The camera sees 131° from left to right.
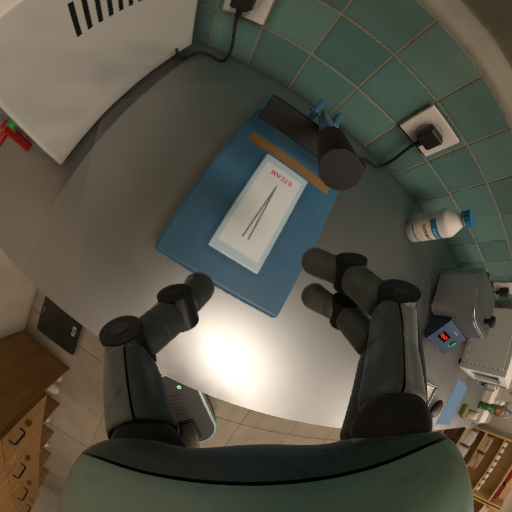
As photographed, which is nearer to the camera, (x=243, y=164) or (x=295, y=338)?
(x=243, y=164)

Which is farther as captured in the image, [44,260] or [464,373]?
[464,373]

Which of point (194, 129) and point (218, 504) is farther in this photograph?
point (194, 129)

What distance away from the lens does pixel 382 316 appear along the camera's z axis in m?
0.06

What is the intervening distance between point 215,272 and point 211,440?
1.45m

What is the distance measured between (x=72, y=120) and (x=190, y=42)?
0.28 metres

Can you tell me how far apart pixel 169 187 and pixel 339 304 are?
27.3cm

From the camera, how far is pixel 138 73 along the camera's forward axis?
0.24 metres

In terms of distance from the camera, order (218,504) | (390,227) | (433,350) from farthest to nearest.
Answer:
(433,350), (390,227), (218,504)

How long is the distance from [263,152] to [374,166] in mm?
266

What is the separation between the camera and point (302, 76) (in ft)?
1.04

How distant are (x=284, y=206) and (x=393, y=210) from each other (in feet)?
0.95

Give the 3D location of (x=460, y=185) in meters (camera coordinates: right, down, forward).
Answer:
(0.425, -0.147, 0.309)

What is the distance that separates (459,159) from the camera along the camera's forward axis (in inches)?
10.48

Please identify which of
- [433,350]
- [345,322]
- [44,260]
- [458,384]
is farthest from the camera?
[458,384]

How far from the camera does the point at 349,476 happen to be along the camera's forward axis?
0.02 meters

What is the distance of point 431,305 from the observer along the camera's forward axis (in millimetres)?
434

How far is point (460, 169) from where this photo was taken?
0.28 meters

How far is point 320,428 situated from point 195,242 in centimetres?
178.9

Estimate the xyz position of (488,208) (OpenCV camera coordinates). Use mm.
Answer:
(509, -104, 289)

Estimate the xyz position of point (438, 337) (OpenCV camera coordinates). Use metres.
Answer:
(0.464, 0.207, 0.407)

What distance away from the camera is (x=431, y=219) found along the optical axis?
347 millimetres

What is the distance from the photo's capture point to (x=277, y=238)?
285 millimetres
